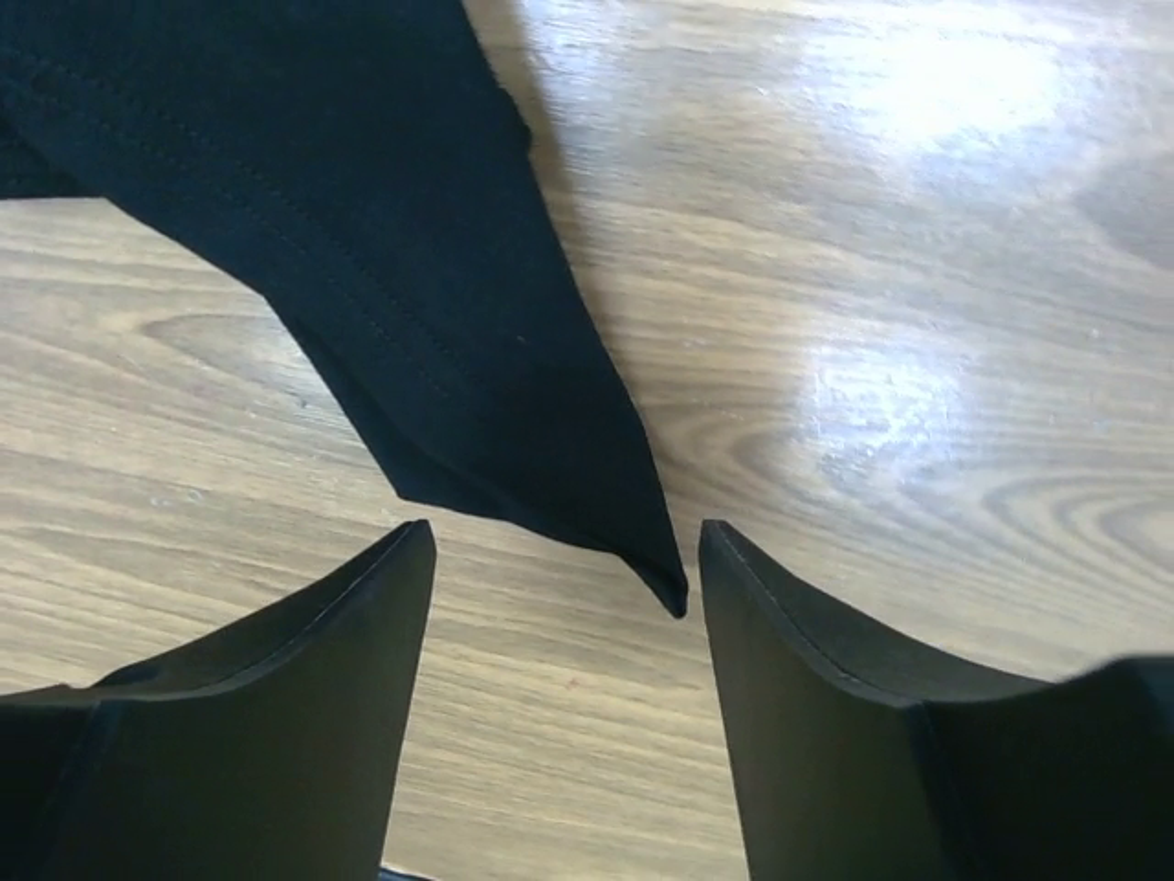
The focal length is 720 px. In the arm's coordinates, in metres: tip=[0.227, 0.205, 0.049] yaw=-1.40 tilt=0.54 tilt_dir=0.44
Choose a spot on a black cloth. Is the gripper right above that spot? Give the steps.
Black cloth: pixel (327, 147)
Going straight down, the gripper lands at: (587, 478)
Error right in the picture ≈ -0.057 m
Error up in the picture ≈ 0.078 m
Picture right, in the arm's axes = (cos(yaw), sin(yaw)) = (cos(-1.40), sin(-1.40)) = (0.170, -0.985)
Picture up, in the arm's axes = (-sin(yaw), cos(yaw)) = (0.985, 0.170)
Move = error right × picture right + error up × picture up = -0.057 × (0.170, -0.985) + 0.078 × (0.985, 0.170) = (0.067, 0.069) m
New position = tip + move = (0.227, 0.205) + (0.067, 0.069) = (0.294, 0.274) m
Length of the move = √(0.067² + 0.069²) = 0.096 m
Lined up (within 0.02 m)? 0.096 ≥ 0.02, so no
